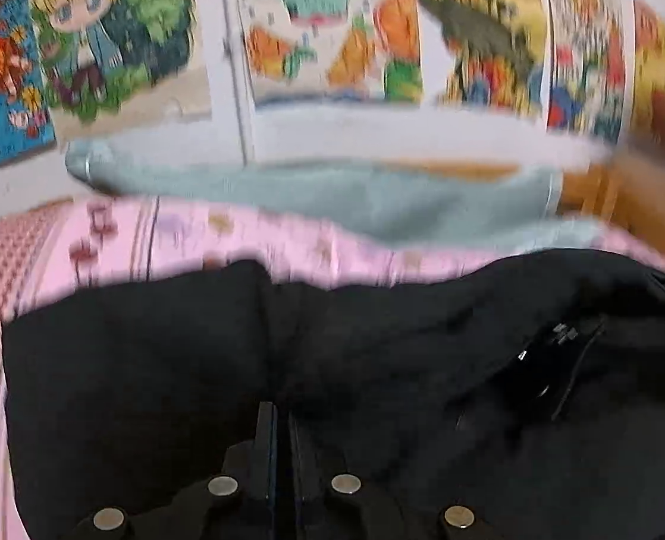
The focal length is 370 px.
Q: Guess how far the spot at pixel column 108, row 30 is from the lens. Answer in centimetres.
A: 37.6 cm
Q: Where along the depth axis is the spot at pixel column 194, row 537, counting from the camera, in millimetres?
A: 53 mm
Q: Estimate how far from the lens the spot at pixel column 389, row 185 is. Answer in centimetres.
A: 48.1 cm
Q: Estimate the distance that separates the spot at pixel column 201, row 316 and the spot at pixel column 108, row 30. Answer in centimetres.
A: 50.6 cm
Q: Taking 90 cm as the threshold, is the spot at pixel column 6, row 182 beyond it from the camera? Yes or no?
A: No
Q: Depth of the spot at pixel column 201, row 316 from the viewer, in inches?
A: 6.0 in
